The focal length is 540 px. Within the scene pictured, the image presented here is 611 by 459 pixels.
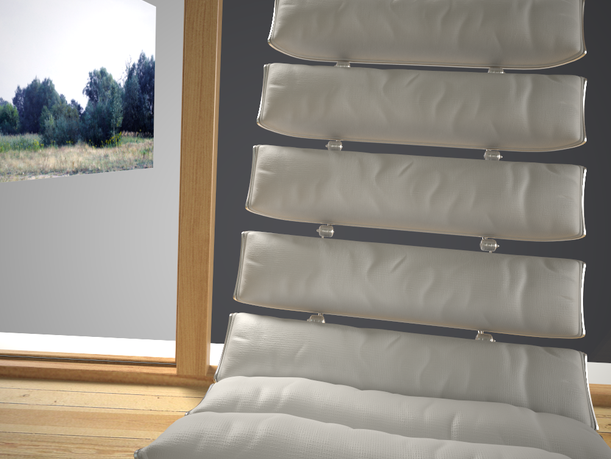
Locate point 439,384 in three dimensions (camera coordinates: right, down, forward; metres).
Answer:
(0.20, 0.23, 0.80)

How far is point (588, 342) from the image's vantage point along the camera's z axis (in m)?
1.50

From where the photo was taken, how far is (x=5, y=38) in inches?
693

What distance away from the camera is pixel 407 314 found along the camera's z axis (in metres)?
0.88

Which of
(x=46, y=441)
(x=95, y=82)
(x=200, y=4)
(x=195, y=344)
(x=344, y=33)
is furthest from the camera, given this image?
(x=95, y=82)

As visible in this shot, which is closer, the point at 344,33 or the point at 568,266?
the point at 568,266

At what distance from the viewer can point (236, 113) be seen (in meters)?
1.37

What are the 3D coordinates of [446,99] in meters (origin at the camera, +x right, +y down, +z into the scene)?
(0.24, -0.22, 0.91)

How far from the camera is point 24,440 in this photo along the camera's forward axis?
1.18 meters

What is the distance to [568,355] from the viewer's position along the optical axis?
2.69 feet

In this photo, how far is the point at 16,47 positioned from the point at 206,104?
66.1 ft

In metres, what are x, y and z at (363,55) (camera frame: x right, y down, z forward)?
(0.11, -0.33, 1.01)

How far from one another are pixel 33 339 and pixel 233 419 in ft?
4.43

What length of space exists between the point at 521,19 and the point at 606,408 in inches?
44.0

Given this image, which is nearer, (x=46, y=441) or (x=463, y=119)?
(x=463, y=119)

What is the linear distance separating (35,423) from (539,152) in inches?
54.9

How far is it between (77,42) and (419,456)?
23.7 metres

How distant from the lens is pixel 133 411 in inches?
52.3

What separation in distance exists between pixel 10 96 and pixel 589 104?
66.5 feet

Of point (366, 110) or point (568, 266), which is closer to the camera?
point (568, 266)

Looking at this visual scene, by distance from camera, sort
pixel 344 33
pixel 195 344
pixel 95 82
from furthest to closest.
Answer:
1. pixel 95 82
2. pixel 195 344
3. pixel 344 33

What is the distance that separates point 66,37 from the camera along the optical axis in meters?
20.4

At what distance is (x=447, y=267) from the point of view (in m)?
0.86
